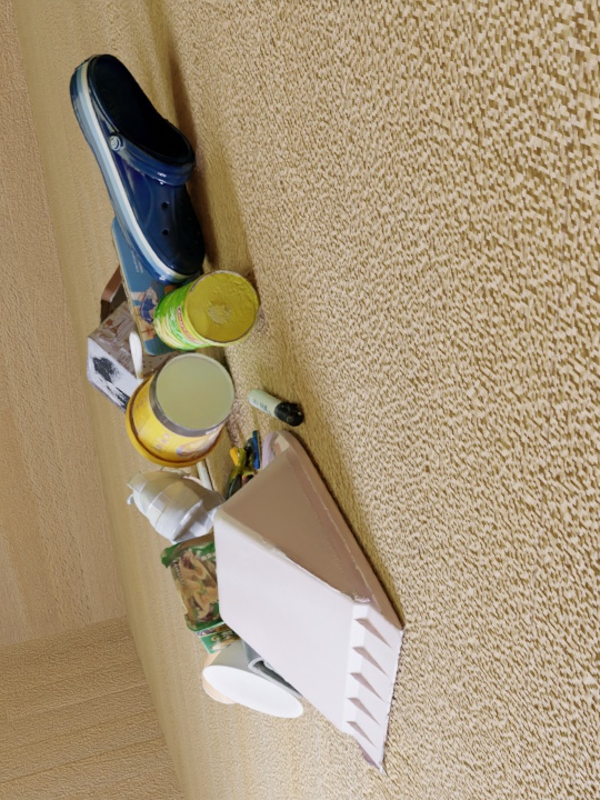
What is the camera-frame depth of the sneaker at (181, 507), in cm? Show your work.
Opposite edges: (127, 499), (224, 499)
Physical size across the line of sight ≈ 12.0 cm
Size in pixels = 224 − 127 = 97 px
Focal length ≈ 1020 px
Distance from the camera = focal length × physical size / size in pixels = 1020 × 12.0 / 97 = 126.2 cm
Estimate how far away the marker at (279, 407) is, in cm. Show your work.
Opposite edges: (248, 392), (304, 420)
Physical size across the line of sight ≈ 5.9 cm
Size in pixels = √((304 − 248)² + (420 − 392)²) = 63 px
Distance from the camera = focal length × physical size / size in pixels = 1020 × 5.9 / 63 = 95.5 cm
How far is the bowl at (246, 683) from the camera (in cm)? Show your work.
Opposite edges: (224, 646), (298, 717)
Physical size across the line of sight ≈ 11.5 cm
Size in pixels = √((298 − 224)² + (717 − 646)²) = 103 px
Distance from the camera = focal length × physical size / size in pixels = 1020 × 11.5 / 103 = 113.9 cm
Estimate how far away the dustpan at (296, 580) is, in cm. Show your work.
Opposite edges: (232, 495), (383, 763)
Physical size across the line of sight ≈ 27.8 cm
Size in pixels = √((383 − 232)² + (763 − 495)²) = 308 px
Distance from the camera = focal length × physical size / size in pixels = 1020 × 27.8 / 308 = 92.1 cm
